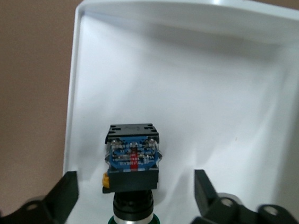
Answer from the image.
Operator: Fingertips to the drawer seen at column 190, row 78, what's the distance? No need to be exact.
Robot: Approximately 9 cm.
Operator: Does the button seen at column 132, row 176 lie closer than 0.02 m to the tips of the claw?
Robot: No.
